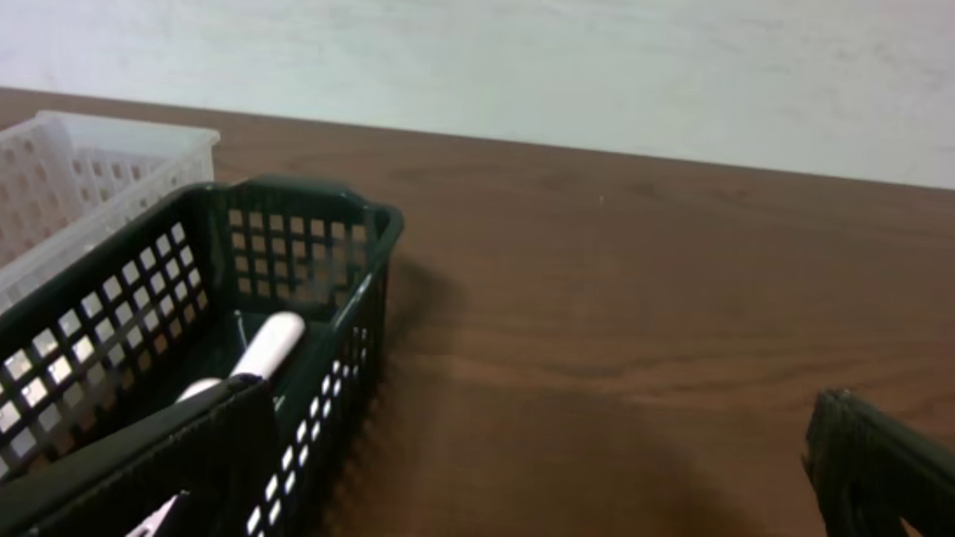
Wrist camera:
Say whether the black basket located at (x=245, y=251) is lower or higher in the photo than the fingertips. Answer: Higher
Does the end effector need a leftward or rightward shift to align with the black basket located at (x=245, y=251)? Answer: left
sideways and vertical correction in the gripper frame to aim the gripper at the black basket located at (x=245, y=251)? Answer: 17.3 centimeters to the left, 8.4 centimeters down
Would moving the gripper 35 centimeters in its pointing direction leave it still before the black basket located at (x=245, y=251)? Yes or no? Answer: No
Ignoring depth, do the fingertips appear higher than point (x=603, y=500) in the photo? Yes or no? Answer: Yes
